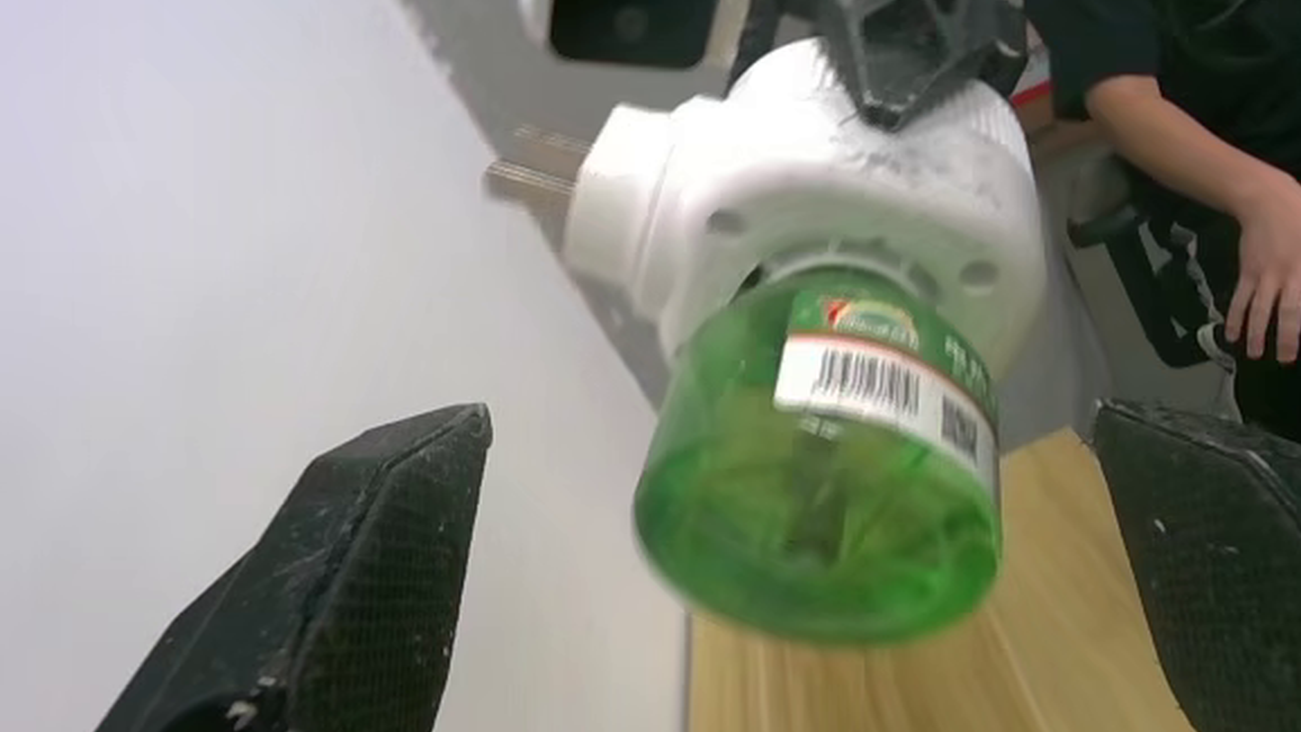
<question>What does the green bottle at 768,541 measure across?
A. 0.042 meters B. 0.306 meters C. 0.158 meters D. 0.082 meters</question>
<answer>A</answer>
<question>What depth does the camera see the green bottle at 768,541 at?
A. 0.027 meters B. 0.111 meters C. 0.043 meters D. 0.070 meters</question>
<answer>B</answer>
